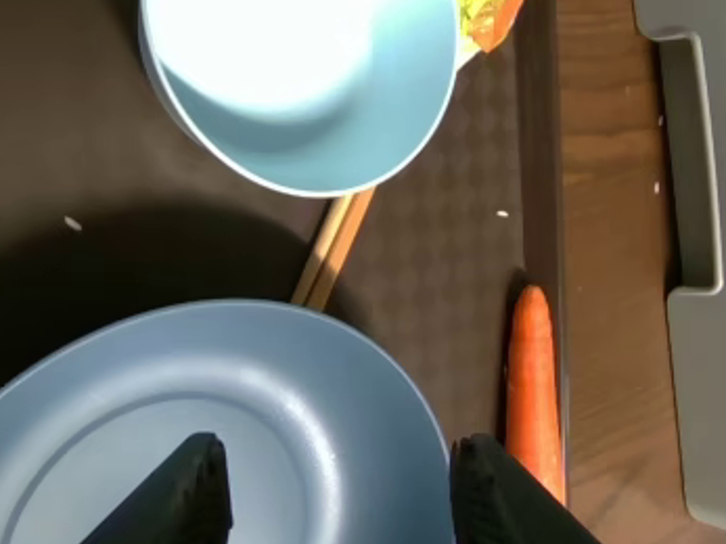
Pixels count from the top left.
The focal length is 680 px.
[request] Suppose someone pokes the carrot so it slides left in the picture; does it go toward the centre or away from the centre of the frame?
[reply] Toward the centre.
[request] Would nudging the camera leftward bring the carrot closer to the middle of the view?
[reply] No.
